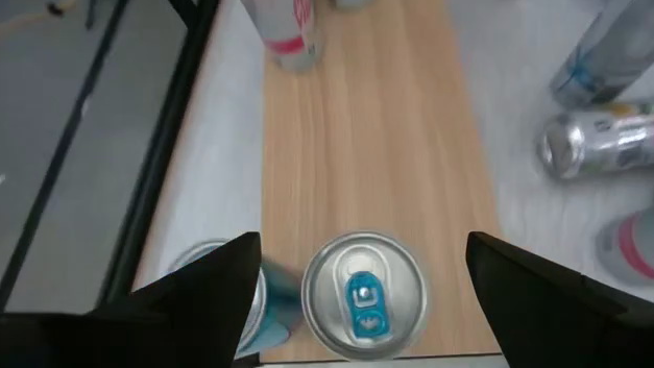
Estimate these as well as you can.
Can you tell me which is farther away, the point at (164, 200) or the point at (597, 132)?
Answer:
point at (164, 200)
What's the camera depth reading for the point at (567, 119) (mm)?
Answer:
273
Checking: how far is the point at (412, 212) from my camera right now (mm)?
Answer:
271
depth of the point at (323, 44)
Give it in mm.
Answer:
348
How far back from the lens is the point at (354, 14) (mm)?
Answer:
358
